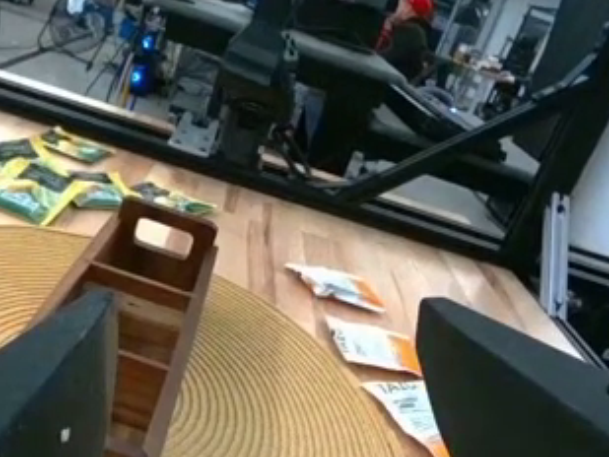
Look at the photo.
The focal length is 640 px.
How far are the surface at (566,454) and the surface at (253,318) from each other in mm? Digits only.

382

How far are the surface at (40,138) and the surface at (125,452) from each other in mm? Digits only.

497

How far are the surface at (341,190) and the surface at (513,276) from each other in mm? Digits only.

216

